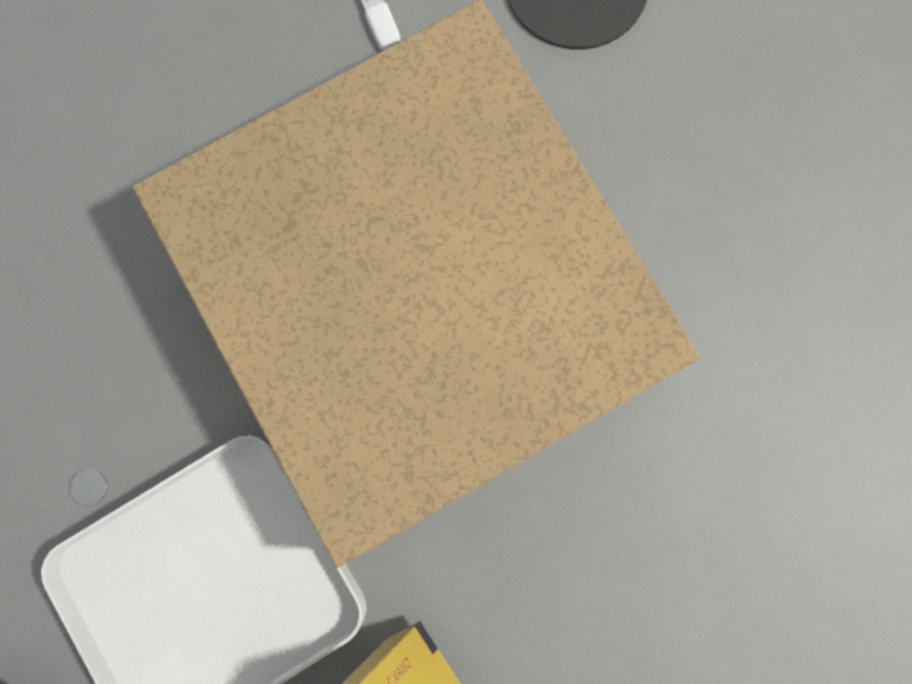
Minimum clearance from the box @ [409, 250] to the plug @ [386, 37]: 1.2 inches
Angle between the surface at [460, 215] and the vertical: 90 degrees
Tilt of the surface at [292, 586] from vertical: 90 degrees
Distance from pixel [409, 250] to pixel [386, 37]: 6.0 inches
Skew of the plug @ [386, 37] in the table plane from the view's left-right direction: 67 degrees
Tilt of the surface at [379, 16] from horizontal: 1 degree
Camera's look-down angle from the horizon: 83 degrees
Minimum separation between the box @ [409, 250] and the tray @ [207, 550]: 0.3 inches
